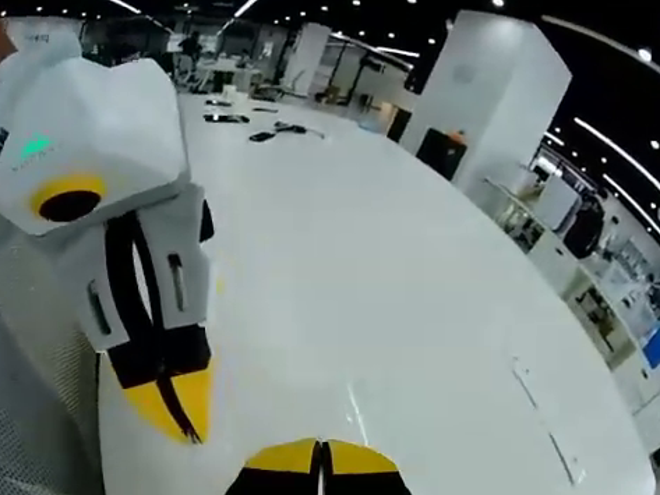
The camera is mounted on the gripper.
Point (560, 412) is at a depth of 0.362m.
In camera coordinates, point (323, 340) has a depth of 0.330m.
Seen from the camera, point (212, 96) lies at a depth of 1.295m.
